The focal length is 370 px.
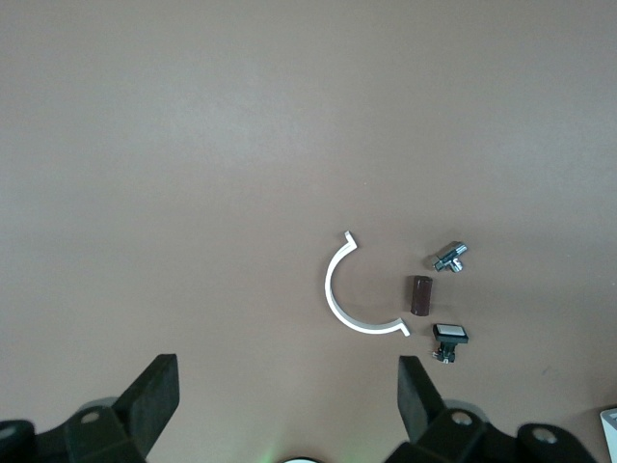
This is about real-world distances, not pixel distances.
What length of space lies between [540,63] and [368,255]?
0.384 m

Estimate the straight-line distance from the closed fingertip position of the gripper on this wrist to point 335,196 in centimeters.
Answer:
46.8

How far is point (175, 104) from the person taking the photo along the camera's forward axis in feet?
2.004

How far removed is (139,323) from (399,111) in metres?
0.589

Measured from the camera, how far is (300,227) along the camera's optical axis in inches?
24.68

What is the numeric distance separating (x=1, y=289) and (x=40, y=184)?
0.743 feet

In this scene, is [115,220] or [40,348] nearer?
[115,220]

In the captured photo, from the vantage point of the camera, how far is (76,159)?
2.113ft

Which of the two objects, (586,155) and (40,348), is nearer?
(586,155)

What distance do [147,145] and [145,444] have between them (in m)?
0.596

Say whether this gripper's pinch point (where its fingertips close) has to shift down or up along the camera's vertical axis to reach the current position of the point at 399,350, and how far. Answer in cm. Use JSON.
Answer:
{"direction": "down", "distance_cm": 13.8}

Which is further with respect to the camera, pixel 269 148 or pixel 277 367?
pixel 277 367

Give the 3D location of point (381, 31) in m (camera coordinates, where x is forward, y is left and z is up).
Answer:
(0.561, -0.105, 0.309)

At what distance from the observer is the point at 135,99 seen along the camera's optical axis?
0.616m

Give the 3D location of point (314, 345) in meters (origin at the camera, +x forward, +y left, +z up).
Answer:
(0.663, -0.006, -0.195)

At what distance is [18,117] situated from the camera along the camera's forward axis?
64.1 centimetres

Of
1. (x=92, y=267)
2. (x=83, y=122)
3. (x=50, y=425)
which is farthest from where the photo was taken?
(x=50, y=425)

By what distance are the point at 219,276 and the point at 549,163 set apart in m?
0.567

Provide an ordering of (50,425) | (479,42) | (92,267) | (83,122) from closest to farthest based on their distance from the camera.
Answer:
(479,42), (83,122), (92,267), (50,425)

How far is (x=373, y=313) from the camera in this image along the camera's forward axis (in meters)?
0.641

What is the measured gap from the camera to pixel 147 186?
640 millimetres

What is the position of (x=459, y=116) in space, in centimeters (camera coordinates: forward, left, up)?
(57.1, -22.7, 18.4)

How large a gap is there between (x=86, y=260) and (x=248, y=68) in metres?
0.449

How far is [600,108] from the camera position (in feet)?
1.806

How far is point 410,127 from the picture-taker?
0.582 meters

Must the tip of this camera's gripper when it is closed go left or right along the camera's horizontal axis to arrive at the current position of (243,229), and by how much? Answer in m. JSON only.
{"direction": "left", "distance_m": 0.106}

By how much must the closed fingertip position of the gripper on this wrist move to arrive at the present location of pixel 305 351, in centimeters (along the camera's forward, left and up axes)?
(50.2, 0.1, -14.5)
